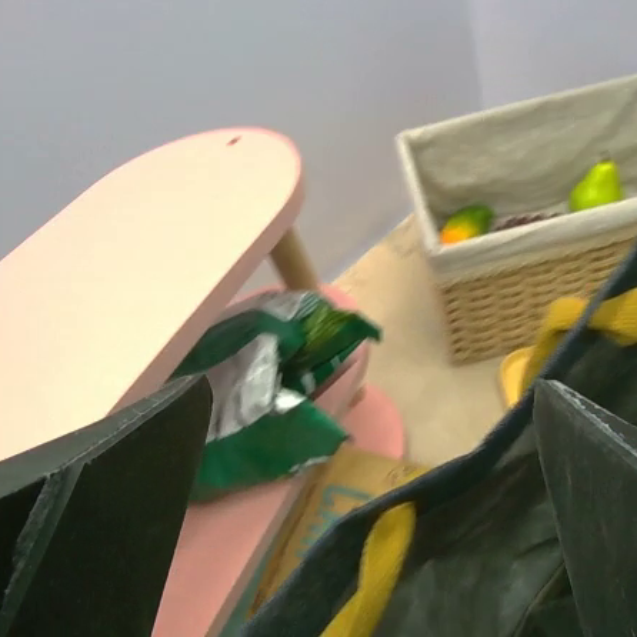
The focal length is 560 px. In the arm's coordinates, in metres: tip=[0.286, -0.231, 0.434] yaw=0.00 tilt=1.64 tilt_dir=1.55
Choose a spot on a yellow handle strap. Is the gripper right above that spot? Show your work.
Yellow handle strap: at (389, 537)
Going straight down, the gripper lands at: (428, 521)
Offset right in the picture ≈ -0.014 m
Offset up in the picture ≈ -0.007 m
Picture right, in the arm's axes = (cos(yaw), sin(yaw)) = (cos(0.00), sin(0.00)) = (1.000, 0.000)
Picture up, in the arm's axes = (-sin(yaw), cos(yaw)) = (0.000, 1.000)
Move = offset right · picture right + offset up · picture up = -0.014 · (1.000, 0.000) + (-0.007) · (0.000, 1.000) = (-0.014, -0.007) m
Target = tip + move = (0.286, -0.231) + (-0.014, -0.007) = (0.272, -0.238) m
Distance to move = √((-0.014)² + (-0.007)²) = 0.016 m
Lined up (within 0.02 m)? 0.016 < 0.02, so yes
